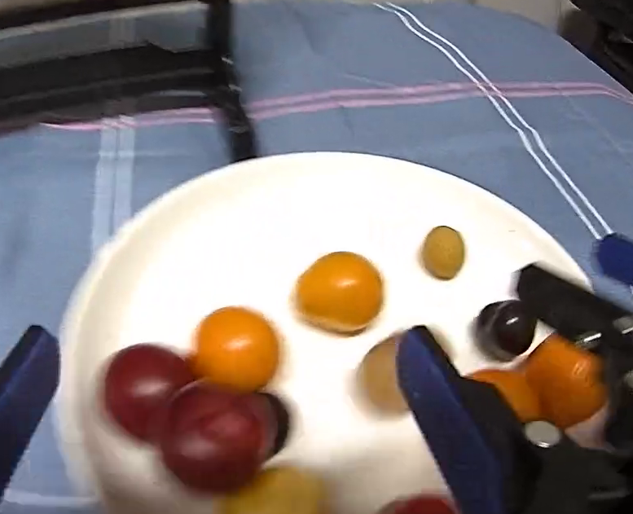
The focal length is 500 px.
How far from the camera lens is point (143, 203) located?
29.4cm

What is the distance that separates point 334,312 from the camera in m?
0.223

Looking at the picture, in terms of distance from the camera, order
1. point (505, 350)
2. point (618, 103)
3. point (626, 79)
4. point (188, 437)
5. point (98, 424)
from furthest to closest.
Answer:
1. point (626, 79)
2. point (618, 103)
3. point (505, 350)
4. point (98, 424)
5. point (188, 437)

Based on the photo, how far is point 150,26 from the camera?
449 mm

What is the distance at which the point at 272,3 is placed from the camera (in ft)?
1.635

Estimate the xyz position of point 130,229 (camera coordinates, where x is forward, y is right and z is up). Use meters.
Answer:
(0.228, -0.088, 0.012)

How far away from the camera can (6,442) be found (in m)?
0.078

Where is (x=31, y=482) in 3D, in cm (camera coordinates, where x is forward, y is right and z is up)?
(17.1, -11.3, -10.0)

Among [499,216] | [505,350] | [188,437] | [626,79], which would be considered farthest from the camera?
[626,79]

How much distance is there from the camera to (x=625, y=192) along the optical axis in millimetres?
331

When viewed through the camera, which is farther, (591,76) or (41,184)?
(591,76)

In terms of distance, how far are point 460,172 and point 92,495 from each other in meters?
0.288

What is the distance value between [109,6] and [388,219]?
22.8 cm

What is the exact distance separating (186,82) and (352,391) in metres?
0.248

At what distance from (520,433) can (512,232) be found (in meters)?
0.206

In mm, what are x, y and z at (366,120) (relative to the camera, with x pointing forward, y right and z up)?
(360, 38, 99)

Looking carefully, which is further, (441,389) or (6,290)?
(6,290)

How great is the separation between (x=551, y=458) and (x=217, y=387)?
4.07 inches

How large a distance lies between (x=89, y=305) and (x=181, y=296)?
0.049 m

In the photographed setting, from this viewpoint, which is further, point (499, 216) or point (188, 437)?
point (499, 216)

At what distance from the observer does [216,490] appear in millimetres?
142

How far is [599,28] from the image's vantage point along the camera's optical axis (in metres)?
1.010

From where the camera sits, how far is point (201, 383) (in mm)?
151
